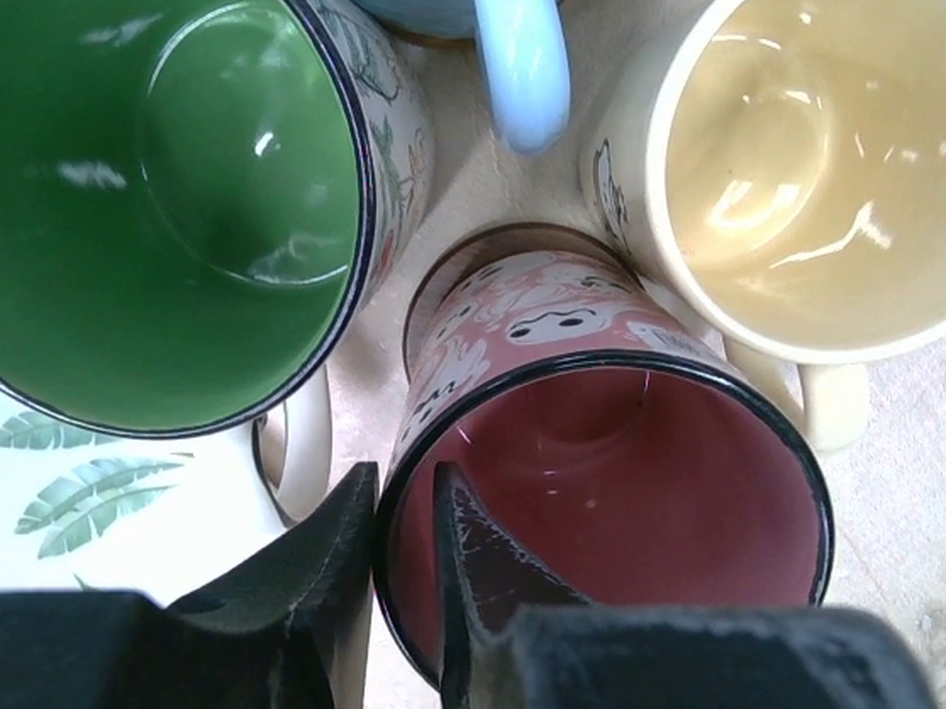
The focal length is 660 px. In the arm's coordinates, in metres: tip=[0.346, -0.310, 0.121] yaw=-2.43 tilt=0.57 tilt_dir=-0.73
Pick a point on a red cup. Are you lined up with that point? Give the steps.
Red cup: at (607, 438)
Going straight down, the gripper lands at: (441, 361)
Gap right in the image ≈ 0.056 m
Gap up in the image ≈ -0.015 m
Image right, in the arm's axes = (cos(yaw), sin(yaw)) = (cos(-2.43), sin(-2.43)) = (-0.757, -0.653)
Image up, in the arm's axes = (-sin(yaw), cos(yaw)) = (0.653, -0.757)
Move = gap right · image right + gap up · image up = 0.056 · (-0.757, -0.653) + (-0.015) · (0.653, -0.757) = (-0.052, -0.025) m
Target = tip + move = (0.346, -0.310) + (-0.052, -0.025) = (0.294, -0.335) m
Distance to move = √((-0.052)² + (-0.025)²) = 0.058 m
Lined up (within 0.02 m)? 0.058 ≥ 0.02, so no
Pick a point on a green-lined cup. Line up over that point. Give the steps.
Green-lined cup: at (161, 153)
Going straight down, the gripper lands at: (441, 361)
Gap right in the image ≈ -0.092 m
Gap up in the image ≈ 0.073 m
Image right, in the arm's axes = (cos(yaw), sin(yaw)) = (cos(-2.43), sin(-2.43)) = (-0.757, -0.653)
Image up, in the arm's axes = (-sin(yaw), cos(yaw)) = (0.653, -0.757)
Move = gap right · image right + gap up · image up = -0.092 · (-0.757, -0.653) + 0.073 · (0.653, -0.757) = (0.117, 0.005) m
Target = tip + move = (0.346, -0.310) + (0.117, 0.005) = (0.463, -0.305) m
Distance to move = √(0.117² + 0.005²) = 0.117 m
Lined up before the move (within 0.02 m)? 0.117 ≥ 0.02, so no
